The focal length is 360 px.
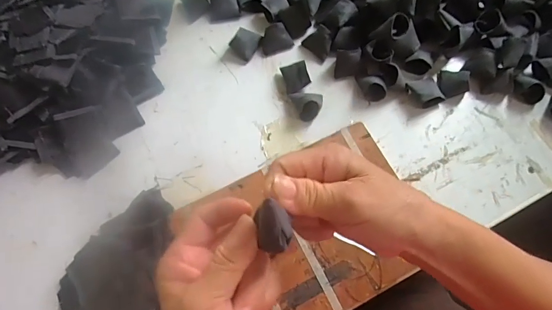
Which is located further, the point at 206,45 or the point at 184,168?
the point at 206,45

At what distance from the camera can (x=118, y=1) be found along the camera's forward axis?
0.508m

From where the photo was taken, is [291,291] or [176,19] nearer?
[291,291]

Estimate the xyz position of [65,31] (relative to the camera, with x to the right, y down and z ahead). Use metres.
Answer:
(-0.267, -0.156, 0.457)

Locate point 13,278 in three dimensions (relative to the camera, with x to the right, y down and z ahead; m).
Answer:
(-0.294, 0.139, 0.405)

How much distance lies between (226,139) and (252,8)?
0.673 ft

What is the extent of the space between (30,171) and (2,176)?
0.032 meters

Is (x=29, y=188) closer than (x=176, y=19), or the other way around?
(x=29, y=188)

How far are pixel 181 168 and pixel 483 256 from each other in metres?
0.334

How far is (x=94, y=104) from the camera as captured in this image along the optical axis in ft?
1.480

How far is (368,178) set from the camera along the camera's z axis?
217 millimetres

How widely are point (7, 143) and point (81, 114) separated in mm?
88

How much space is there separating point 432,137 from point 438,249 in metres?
0.256

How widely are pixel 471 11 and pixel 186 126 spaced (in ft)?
1.355

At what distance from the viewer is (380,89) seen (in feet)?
1.490

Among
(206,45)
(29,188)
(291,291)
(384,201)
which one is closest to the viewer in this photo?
(384,201)

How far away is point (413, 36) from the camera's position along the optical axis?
0.468m

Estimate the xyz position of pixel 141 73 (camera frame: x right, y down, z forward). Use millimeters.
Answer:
(-175, -107, 471)

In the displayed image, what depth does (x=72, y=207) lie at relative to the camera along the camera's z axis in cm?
43.1

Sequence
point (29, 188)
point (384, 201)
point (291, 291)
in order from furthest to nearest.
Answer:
point (29, 188) → point (291, 291) → point (384, 201)

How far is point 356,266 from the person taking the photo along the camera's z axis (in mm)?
392

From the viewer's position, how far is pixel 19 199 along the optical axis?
437 millimetres

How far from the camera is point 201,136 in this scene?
46.2 centimetres
